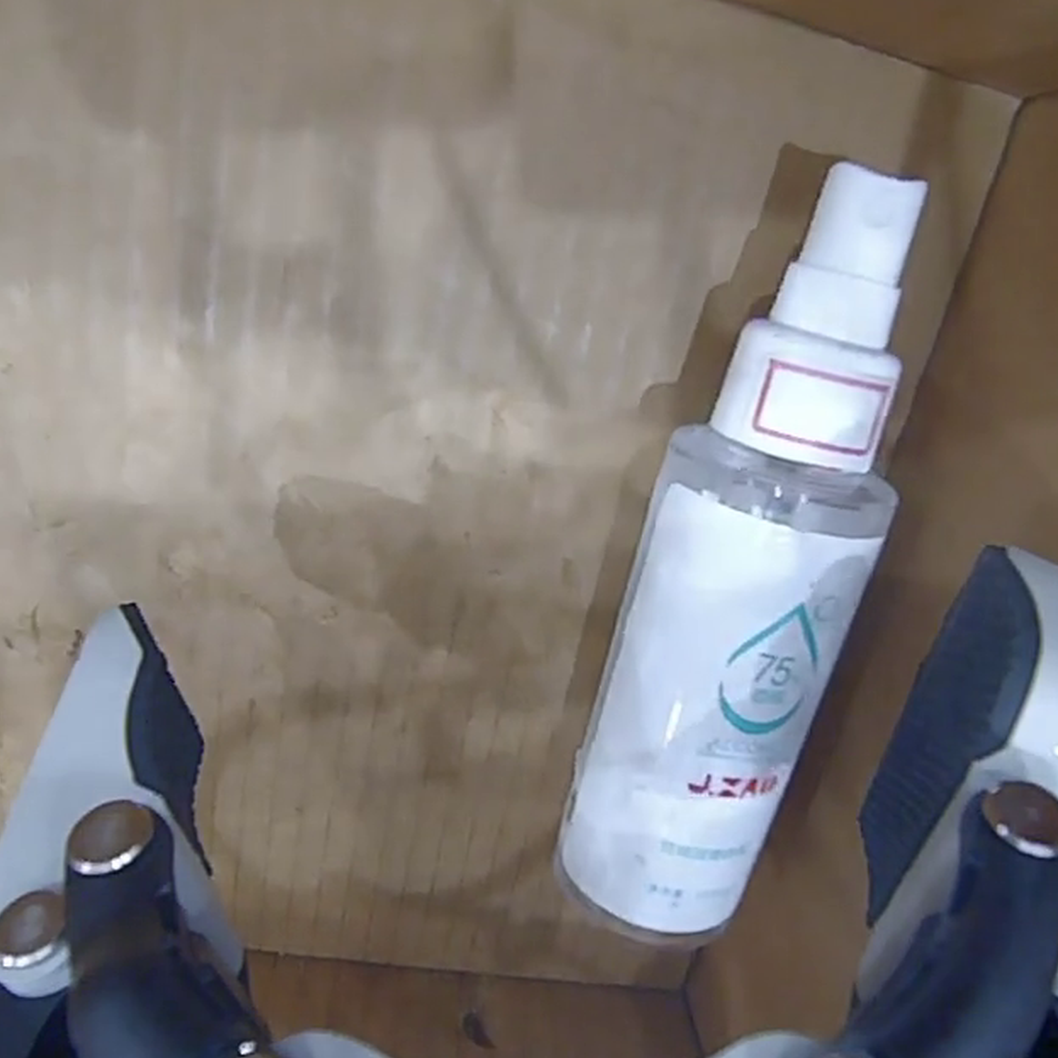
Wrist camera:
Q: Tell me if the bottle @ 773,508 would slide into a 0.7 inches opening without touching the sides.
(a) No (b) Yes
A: (a) No
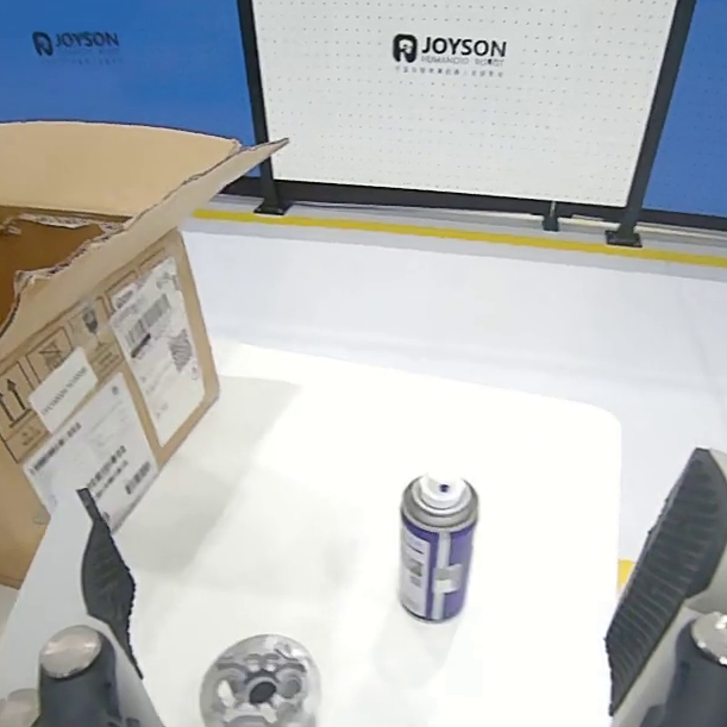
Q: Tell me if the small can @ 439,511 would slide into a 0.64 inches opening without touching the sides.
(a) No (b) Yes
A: (a) No
